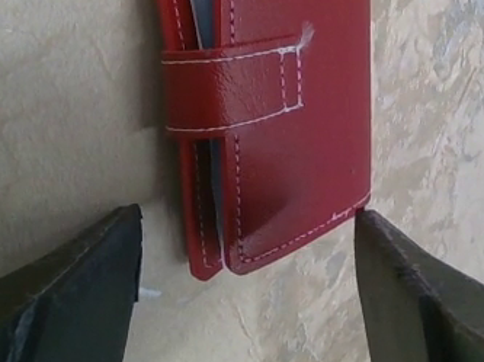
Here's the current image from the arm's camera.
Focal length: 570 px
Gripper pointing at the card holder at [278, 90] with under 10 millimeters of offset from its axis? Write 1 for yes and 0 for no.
0
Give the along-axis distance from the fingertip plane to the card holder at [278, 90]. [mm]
Roughly 23 millimeters.
